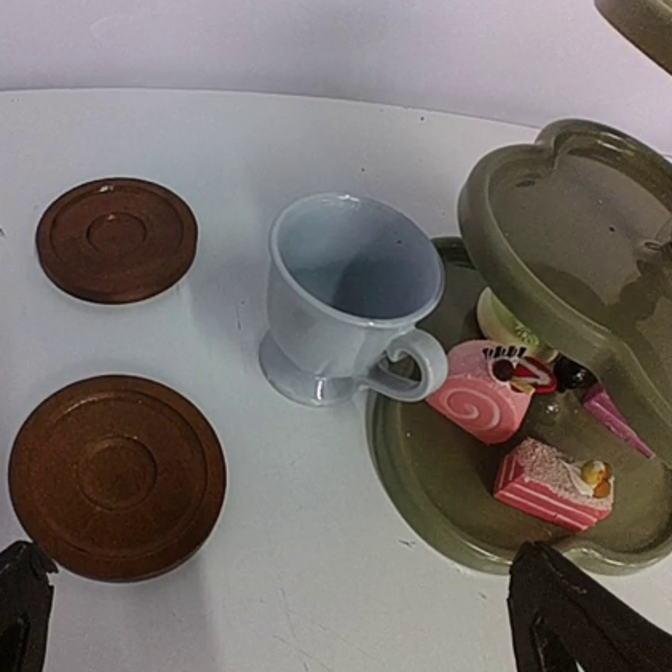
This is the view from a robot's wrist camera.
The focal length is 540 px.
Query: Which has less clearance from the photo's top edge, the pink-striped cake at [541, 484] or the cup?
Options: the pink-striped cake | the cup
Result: the cup
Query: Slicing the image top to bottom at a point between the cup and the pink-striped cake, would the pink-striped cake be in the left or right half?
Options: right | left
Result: right
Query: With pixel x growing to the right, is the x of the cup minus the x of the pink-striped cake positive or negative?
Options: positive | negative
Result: negative
